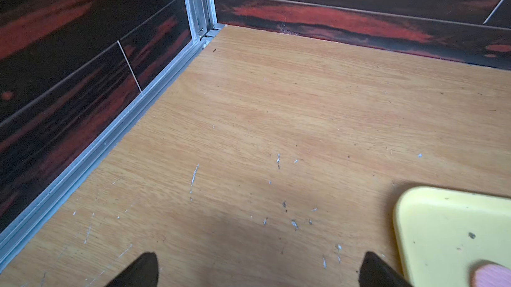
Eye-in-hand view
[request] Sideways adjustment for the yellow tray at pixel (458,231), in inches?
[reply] right by 6.5in
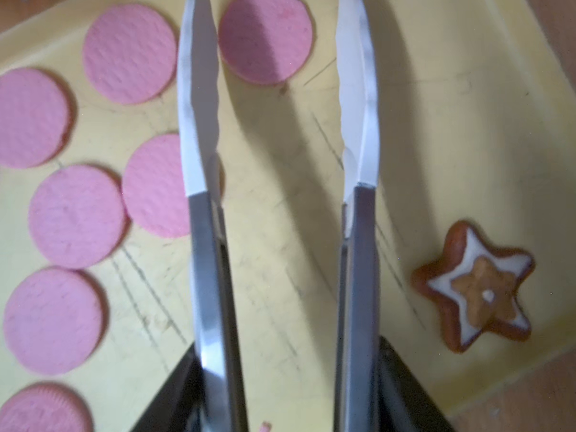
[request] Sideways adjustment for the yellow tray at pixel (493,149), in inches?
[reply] right by 3.8in
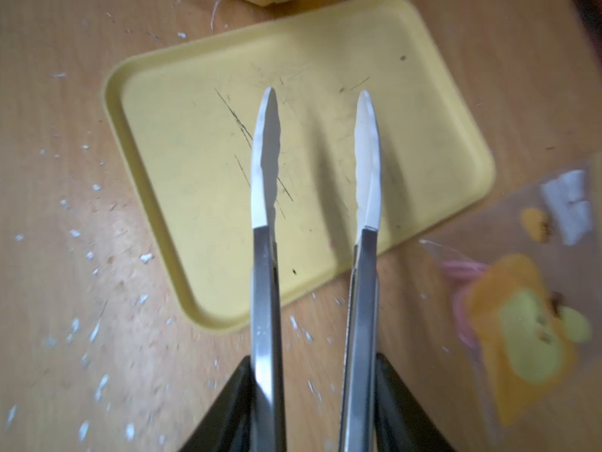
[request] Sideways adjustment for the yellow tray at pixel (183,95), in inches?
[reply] left by 4.3in
